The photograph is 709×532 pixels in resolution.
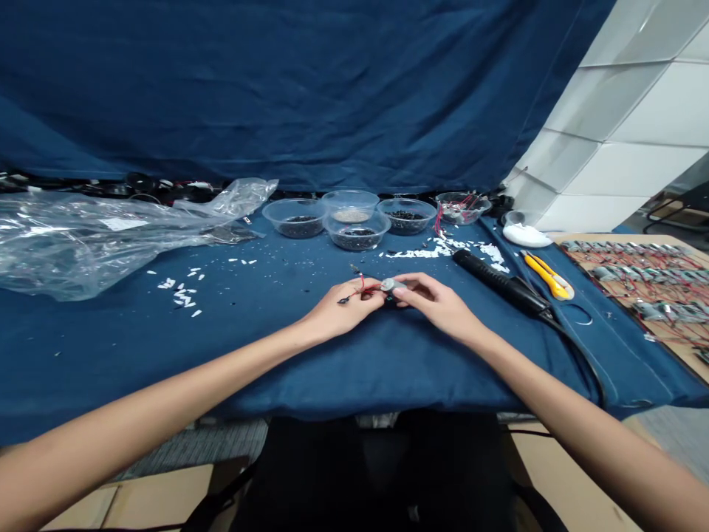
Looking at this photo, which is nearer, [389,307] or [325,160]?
[389,307]

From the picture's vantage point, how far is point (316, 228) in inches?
21.40

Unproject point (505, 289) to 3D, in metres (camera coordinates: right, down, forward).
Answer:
(0.261, 0.055, 0.377)

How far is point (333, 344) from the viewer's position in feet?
1.04

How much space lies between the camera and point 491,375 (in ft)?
0.92

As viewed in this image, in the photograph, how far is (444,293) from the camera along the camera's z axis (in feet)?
0.93

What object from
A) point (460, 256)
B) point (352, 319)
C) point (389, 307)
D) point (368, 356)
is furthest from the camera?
point (460, 256)

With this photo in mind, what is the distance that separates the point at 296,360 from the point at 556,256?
22.86 inches

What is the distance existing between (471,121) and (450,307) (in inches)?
21.18

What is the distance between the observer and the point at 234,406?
0.926 ft

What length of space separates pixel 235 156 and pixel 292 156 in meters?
0.14

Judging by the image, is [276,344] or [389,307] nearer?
[276,344]

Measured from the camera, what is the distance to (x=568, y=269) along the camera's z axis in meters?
0.44

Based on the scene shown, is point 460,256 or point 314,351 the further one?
point 460,256

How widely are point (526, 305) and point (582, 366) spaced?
119 millimetres

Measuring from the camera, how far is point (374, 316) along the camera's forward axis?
349mm

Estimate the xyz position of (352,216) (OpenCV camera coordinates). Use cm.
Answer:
(-0.1, -17.2, 61.1)

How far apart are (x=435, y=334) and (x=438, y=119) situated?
1.858 feet

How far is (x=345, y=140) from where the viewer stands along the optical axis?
553 millimetres

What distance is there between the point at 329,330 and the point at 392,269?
0.23 m

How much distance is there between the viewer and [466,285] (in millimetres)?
411

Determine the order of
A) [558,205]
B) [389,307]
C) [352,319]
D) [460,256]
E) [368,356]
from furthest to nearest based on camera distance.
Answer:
1. [558,205]
2. [460,256]
3. [389,307]
4. [368,356]
5. [352,319]

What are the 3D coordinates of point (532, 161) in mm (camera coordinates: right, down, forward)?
(453, -353, 550)
